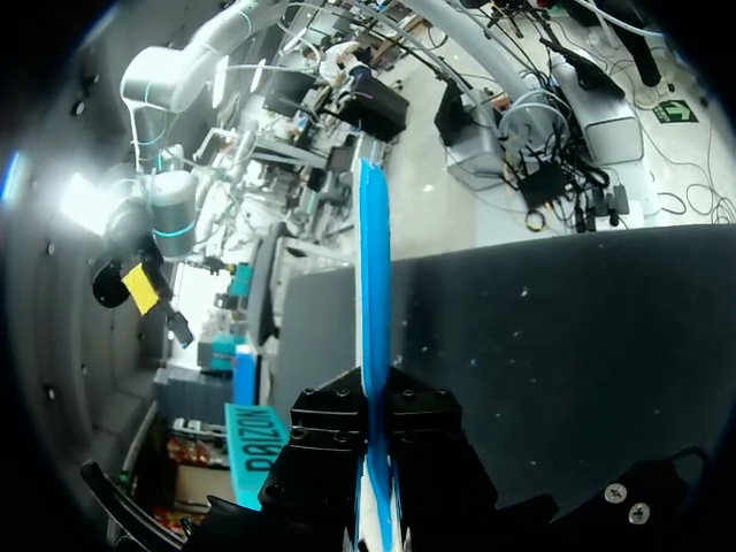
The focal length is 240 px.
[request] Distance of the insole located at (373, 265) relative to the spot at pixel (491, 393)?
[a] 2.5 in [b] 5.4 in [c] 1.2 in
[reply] b
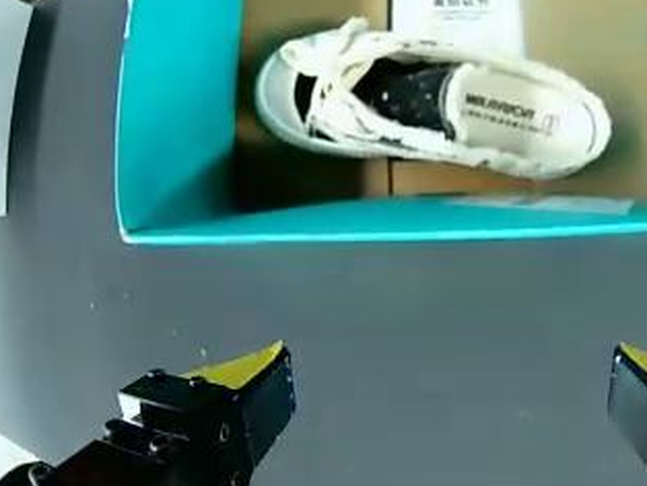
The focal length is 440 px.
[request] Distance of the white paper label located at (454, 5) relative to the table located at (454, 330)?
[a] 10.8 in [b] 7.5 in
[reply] a
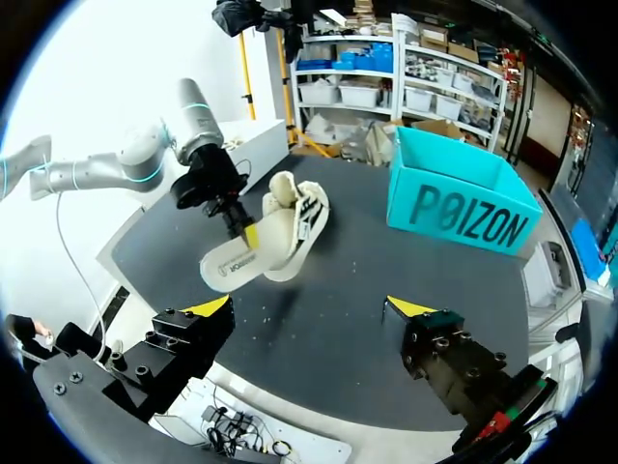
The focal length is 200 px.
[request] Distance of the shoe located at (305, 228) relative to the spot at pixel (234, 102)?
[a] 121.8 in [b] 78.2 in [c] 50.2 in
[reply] b
